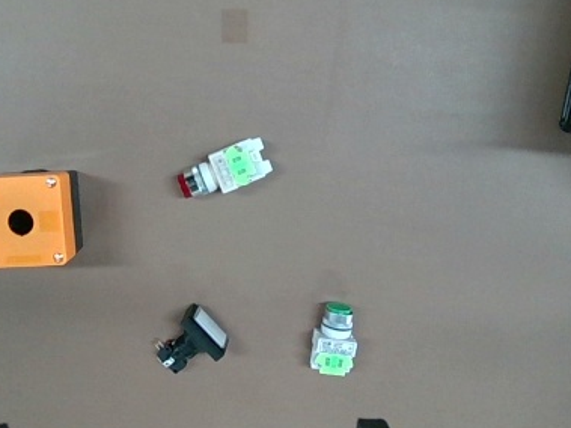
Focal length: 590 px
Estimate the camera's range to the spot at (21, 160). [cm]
The spot at (21, 160) sits about 51.8 centimeters away.
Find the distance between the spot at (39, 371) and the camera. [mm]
It's 551 millimeters away.
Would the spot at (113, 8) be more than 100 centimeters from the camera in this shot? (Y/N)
N
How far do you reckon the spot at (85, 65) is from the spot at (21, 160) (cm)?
Best guess: 10.6 centimeters.
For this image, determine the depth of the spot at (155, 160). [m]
Roughly 0.533 meters from the viewpoint.
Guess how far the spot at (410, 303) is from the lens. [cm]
About 58.3 centimeters from the camera.
